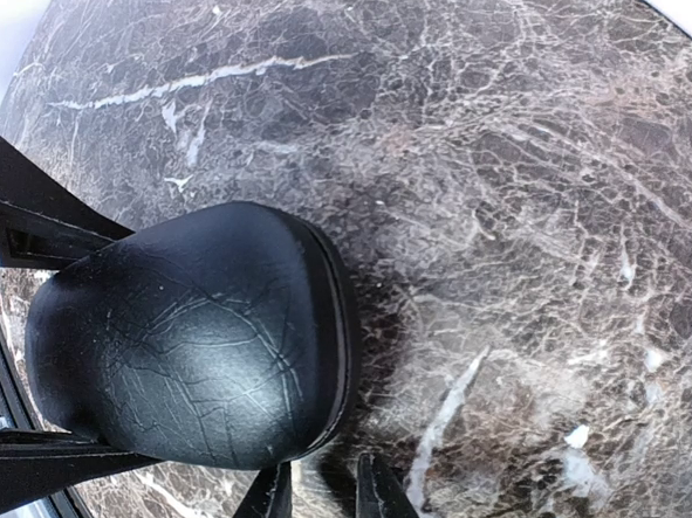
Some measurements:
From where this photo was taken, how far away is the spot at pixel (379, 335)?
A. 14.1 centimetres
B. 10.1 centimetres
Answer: B
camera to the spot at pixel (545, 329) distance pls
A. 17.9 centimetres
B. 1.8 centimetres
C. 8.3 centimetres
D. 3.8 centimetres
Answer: C
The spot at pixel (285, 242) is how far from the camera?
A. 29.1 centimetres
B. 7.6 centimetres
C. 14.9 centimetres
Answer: B
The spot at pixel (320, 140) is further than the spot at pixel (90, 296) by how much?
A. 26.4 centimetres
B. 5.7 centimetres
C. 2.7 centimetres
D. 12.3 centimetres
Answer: C
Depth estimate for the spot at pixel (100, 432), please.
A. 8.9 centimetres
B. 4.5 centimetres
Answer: A
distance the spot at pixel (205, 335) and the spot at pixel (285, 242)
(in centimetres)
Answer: 2.4 centimetres
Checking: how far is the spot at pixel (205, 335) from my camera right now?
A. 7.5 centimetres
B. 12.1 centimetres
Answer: A
